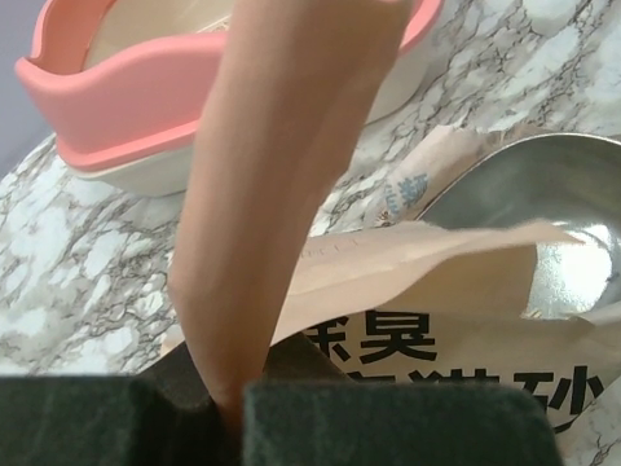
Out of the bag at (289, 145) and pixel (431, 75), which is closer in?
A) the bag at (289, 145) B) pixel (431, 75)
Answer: A
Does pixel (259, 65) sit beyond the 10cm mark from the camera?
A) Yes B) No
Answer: B
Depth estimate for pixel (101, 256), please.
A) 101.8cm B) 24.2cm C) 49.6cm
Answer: C
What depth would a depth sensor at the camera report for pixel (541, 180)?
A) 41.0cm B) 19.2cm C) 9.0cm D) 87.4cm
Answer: B
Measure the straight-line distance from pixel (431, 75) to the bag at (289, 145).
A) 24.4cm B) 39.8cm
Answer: B
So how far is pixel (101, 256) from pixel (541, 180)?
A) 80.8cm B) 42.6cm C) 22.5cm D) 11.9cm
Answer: B
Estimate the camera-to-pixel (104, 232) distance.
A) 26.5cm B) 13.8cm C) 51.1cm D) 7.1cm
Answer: C
